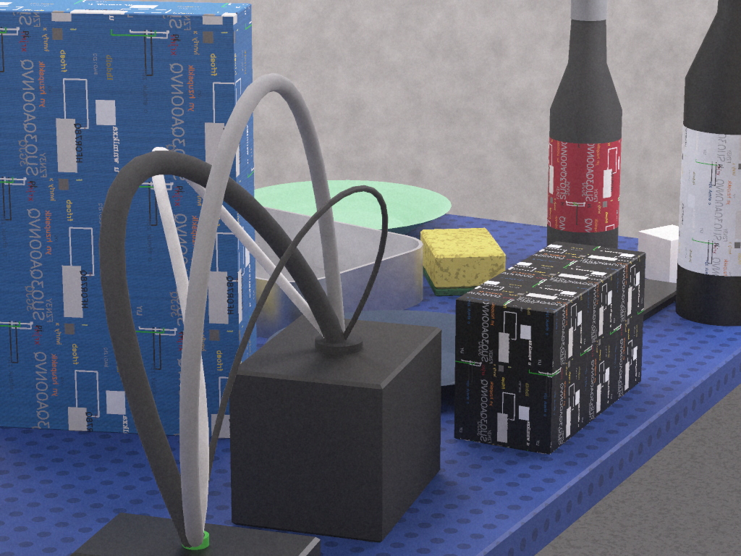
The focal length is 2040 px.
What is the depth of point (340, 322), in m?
1.193
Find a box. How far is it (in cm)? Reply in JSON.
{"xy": [548, 345], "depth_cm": 128.0}
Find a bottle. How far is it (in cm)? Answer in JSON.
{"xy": [585, 138], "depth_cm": 167.4}
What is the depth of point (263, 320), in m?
1.540
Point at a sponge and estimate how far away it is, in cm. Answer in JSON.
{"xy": [460, 259], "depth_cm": 164.7}
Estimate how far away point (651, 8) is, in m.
4.553
